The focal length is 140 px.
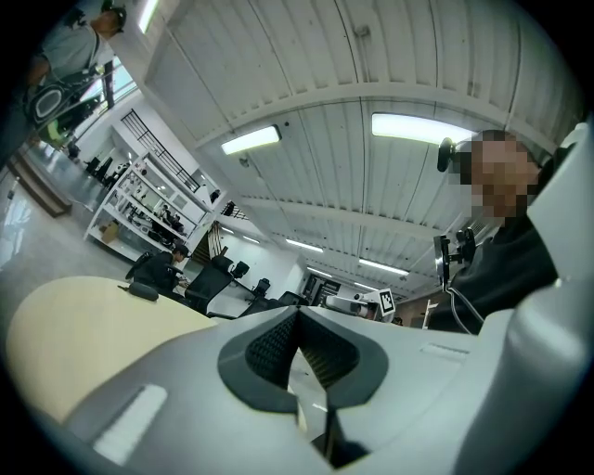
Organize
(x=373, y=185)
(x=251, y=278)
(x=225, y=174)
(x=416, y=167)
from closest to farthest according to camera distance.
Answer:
1. (x=416, y=167)
2. (x=373, y=185)
3. (x=225, y=174)
4. (x=251, y=278)

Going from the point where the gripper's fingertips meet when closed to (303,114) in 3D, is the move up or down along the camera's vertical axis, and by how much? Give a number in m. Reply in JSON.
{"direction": "up", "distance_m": 1.546}

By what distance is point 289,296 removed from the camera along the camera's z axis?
1.485m

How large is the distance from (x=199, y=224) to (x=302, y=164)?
270.5cm

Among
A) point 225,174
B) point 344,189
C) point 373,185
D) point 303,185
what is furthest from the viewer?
point 225,174

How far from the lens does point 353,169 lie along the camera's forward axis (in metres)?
1.796

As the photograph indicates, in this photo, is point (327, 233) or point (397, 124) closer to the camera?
point (397, 124)

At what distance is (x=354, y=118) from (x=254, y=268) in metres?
6.222

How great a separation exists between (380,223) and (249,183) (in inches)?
120.94

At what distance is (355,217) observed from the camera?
2.551 meters

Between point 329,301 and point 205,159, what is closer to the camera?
point 329,301

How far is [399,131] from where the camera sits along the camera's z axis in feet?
2.740

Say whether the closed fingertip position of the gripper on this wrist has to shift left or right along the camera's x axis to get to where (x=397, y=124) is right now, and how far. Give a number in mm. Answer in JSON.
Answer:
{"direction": "right", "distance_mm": 793}

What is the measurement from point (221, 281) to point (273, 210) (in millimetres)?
2759

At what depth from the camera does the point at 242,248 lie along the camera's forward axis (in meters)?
6.759

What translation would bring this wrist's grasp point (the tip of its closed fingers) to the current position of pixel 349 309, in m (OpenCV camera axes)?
(0.111, 0.114, 0.182)

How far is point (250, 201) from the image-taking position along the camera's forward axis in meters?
3.888

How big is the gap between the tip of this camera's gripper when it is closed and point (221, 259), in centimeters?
182.1

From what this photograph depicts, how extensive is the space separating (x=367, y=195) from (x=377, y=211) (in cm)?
40.3

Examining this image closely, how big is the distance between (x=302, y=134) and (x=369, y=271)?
4.847 metres

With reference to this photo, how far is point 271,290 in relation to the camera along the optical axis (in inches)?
219.83

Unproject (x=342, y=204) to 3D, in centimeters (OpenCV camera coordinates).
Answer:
(83.5, -61.5, 255.2)

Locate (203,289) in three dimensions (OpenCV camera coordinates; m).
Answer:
(-1.106, 0.624, 1.411)

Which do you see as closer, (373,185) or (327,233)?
(373,185)

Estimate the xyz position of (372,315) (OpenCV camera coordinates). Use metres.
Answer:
(0.182, 0.193, 0.292)

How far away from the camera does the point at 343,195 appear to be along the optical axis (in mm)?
2328

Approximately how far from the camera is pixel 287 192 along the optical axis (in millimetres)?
3012
